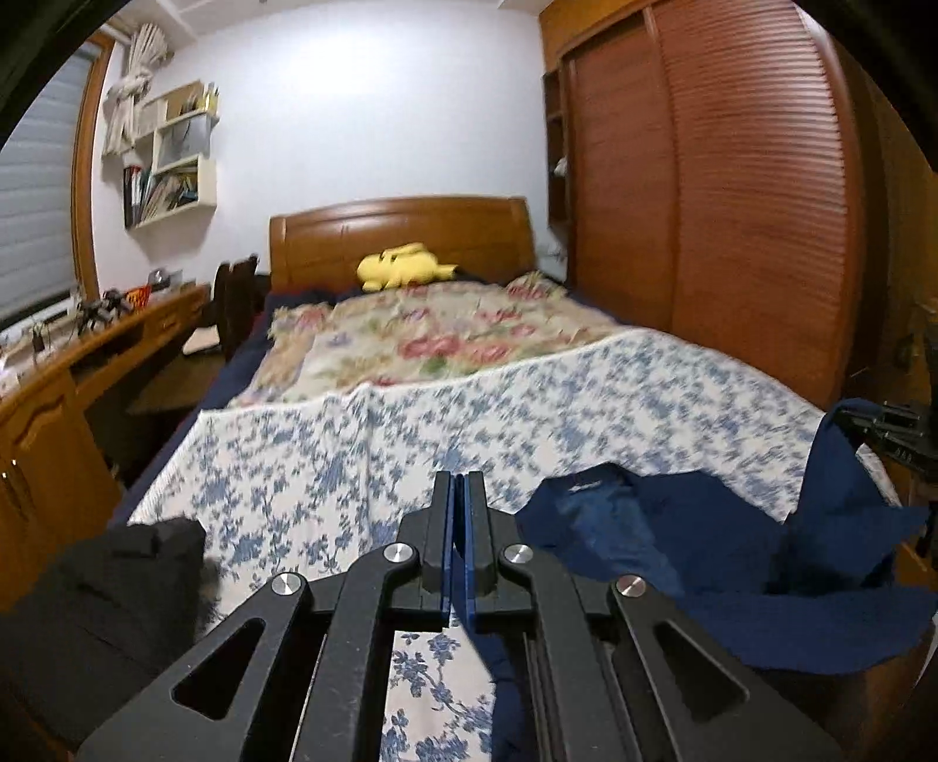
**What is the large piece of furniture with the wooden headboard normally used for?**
Sleeping and resting

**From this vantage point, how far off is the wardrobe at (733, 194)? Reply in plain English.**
Roughly 27.1 inches.

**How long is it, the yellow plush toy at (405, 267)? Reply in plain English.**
That's around 14.9 inches.

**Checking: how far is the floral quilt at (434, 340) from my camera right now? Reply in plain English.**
42.4 inches.

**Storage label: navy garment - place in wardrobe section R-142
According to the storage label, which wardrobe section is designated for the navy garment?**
The navy garment is designated for wardrobe section R-142.

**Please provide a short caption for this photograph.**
Gripper above a bed with a navy garment

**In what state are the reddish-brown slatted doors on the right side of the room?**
Shut

